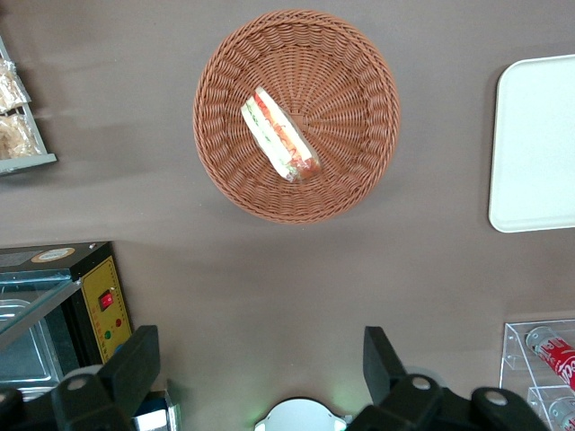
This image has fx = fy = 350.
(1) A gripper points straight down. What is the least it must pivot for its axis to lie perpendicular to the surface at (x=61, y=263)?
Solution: approx. 89°
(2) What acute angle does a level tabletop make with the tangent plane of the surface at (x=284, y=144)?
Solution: approx. 42°
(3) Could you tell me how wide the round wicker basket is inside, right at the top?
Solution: approx. 273mm
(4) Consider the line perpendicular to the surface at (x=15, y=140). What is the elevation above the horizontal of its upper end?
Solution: approx. 82°
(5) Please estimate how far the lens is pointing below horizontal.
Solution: approx. 74°
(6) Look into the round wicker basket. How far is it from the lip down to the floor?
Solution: approx. 46mm
